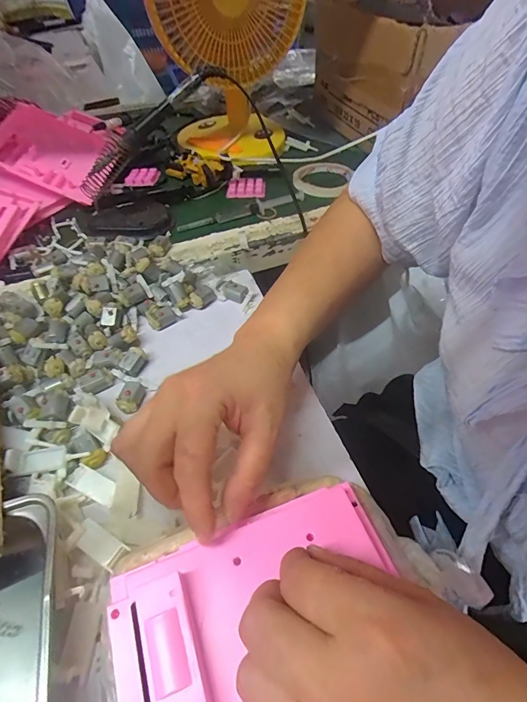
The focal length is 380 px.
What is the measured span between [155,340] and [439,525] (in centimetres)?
33.5

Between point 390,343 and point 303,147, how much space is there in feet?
1.568

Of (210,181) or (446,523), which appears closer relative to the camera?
(446,523)

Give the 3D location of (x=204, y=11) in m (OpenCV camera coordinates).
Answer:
(-0.080, -0.462, 0.515)

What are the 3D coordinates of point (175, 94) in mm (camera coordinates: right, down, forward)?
(-100, -293, 432)

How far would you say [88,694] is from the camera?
23.0 cm

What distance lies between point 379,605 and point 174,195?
590 millimetres

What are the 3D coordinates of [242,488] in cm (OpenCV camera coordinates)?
(-1.2, 7.9, 21.8)

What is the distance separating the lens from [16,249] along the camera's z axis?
1.608 ft

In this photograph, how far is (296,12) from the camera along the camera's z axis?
554mm

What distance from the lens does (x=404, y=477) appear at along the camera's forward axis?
354mm

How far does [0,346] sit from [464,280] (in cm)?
41.6

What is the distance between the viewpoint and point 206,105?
2.543 ft

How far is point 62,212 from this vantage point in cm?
57.0

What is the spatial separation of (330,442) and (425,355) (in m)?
0.489

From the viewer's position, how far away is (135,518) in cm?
28.9

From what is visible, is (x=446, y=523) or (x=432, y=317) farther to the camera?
(x=432, y=317)

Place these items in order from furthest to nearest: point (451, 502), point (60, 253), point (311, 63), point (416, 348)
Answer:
point (311, 63) → point (416, 348) → point (60, 253) → point (451, 502)

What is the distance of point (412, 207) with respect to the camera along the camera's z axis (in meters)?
0.299

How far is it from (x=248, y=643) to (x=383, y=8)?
93.1 cm

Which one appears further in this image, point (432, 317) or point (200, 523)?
point (432, 317)

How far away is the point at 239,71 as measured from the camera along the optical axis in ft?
1.833

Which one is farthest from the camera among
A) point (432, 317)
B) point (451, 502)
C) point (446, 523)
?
point (432, 317)
